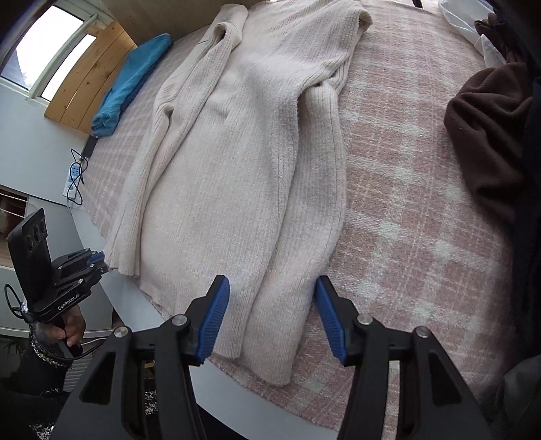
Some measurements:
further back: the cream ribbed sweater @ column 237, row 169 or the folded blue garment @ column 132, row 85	The folded blue garment.
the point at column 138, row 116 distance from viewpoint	31.2 cm.
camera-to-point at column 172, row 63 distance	32.2 cm.
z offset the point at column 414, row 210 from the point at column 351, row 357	4.8 cm.
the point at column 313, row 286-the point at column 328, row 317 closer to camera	The point at column 328, row 317.
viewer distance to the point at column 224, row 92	18.1 cm.
